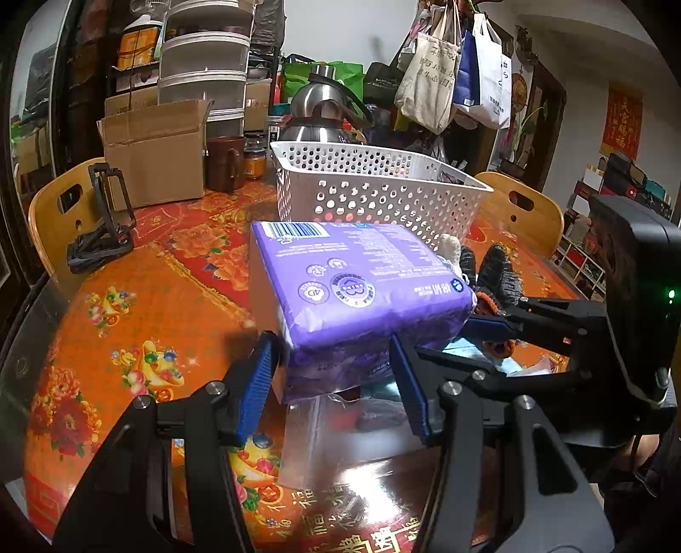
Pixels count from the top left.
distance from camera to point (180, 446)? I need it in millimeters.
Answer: 134 millimeters
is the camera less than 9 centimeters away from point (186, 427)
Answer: Yes
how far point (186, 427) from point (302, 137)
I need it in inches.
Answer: 21.3 inches
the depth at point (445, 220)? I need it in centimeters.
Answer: 33.0 centimeters
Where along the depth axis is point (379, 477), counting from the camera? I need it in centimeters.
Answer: 13.9 centimeters
